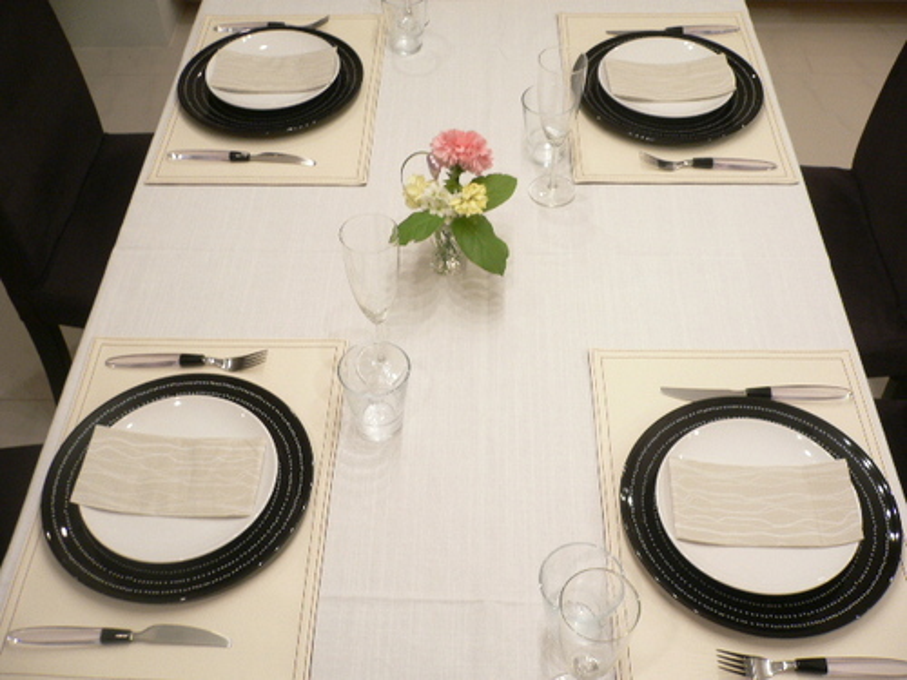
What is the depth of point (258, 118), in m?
1.503
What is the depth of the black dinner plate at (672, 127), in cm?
149.1
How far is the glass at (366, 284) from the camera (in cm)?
107.9
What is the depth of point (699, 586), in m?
1.005
